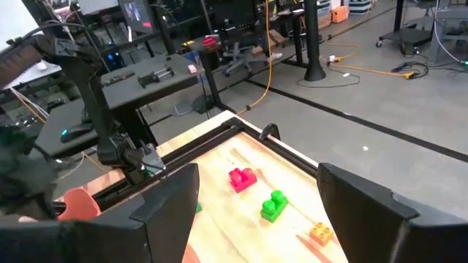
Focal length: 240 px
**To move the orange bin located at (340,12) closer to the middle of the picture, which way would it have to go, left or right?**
left

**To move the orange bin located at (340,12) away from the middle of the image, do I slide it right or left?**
right

